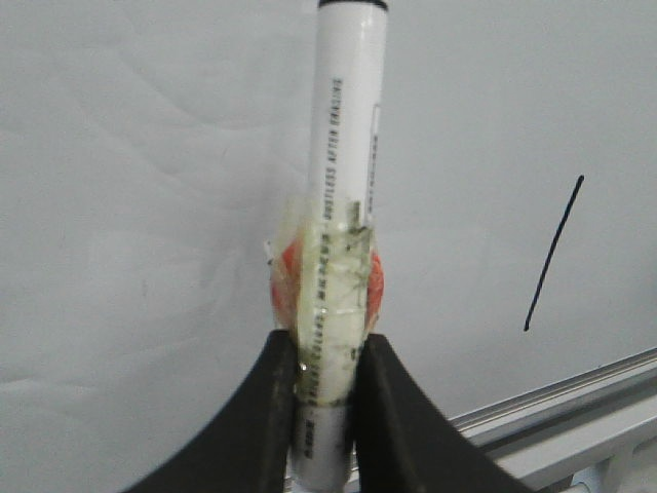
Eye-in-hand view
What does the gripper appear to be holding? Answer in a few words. A white marker-like tube
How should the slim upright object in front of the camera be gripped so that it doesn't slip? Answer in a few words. Firmly around its middle
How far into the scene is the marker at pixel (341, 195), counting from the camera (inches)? Roughly 4.5 in
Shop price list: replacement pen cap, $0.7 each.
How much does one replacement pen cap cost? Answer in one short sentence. One replacement pen cap costs $0.7.
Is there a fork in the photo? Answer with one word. No
